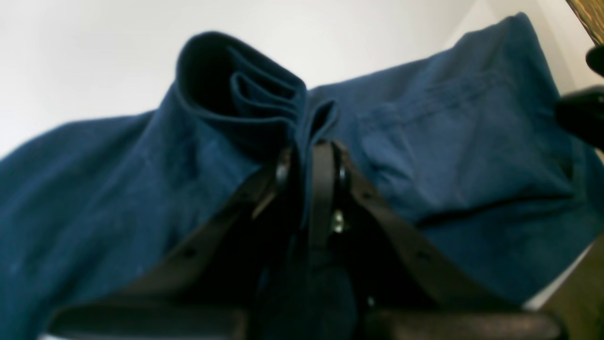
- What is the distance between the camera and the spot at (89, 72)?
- 143 mm
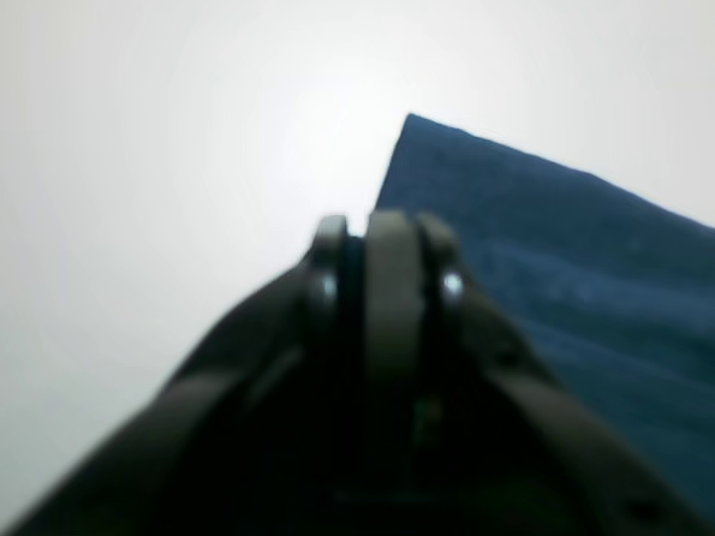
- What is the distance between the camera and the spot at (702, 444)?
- 156 mm
